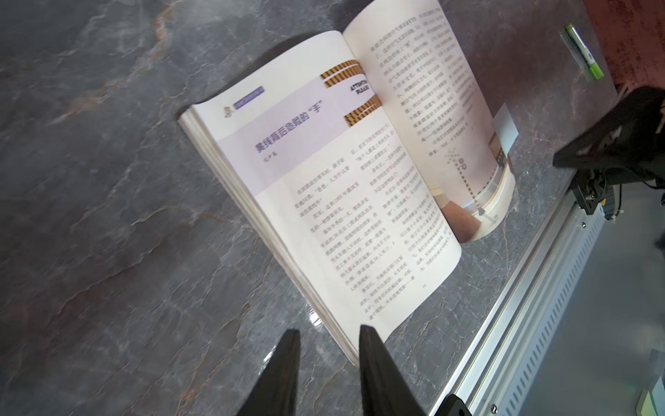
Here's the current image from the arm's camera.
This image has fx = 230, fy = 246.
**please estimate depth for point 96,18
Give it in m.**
Approx. 0.170 m

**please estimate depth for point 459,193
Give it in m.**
Approx. 0.260 m

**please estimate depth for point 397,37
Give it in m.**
Approx. 0.236 m

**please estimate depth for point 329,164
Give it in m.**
Approx. 0.219 m

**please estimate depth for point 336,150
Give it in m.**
Approx. 0.221 m

